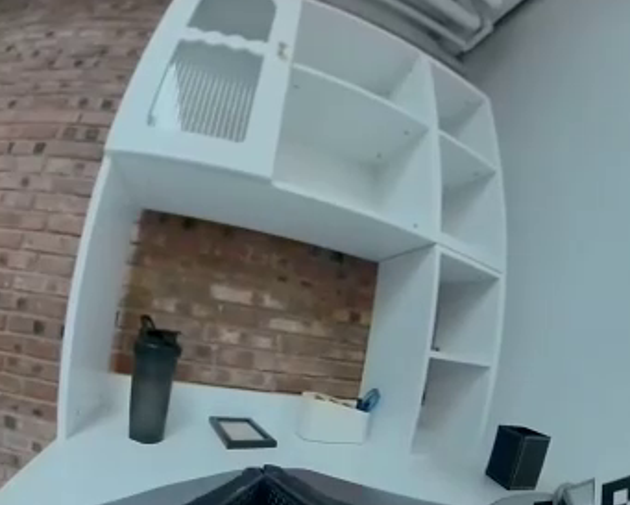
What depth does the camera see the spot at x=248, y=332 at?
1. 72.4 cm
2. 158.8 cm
1
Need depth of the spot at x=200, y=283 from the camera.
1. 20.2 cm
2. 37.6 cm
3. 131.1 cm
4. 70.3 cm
4
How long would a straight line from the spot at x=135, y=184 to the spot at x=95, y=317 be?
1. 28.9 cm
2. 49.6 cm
1
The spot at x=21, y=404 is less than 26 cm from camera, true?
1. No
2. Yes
1
